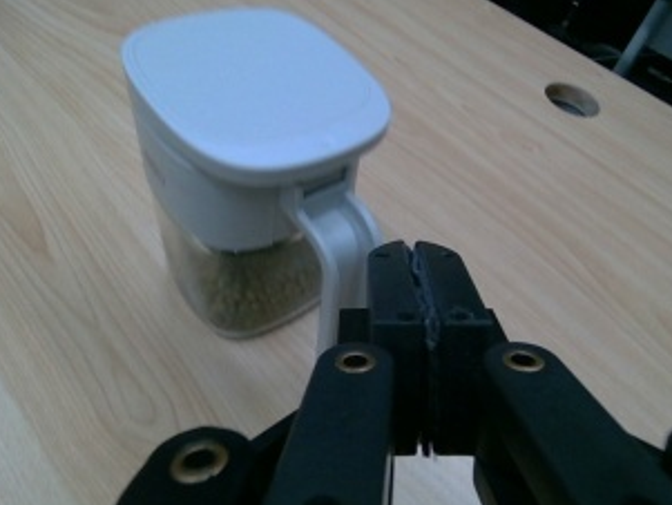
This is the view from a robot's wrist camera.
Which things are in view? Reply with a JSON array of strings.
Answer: ["clear container with white lid and handle", "granular contents in the container", "wood-grain table", "round hole in the table", "black gripper"]
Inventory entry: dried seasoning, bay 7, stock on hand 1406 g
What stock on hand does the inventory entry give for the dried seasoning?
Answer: 1406 g
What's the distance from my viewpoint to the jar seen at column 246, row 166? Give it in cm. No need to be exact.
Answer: 13
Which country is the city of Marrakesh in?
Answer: Marrakesh is in Morocco.
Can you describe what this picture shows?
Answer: A closed black gripper is in front of a clear container with a white lid and handle, standing on a light wood-grain table.
